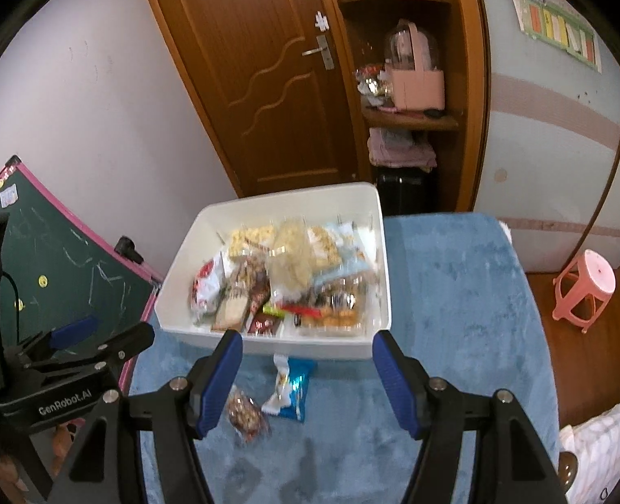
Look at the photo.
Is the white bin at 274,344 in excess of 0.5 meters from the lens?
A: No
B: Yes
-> A
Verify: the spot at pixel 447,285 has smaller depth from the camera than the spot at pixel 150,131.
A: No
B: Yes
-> B
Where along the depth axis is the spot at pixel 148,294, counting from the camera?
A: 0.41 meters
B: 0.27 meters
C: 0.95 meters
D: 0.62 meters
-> D
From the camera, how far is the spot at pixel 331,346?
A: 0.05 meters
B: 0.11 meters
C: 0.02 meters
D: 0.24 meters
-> D
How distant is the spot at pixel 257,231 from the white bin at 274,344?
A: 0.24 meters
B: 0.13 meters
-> A
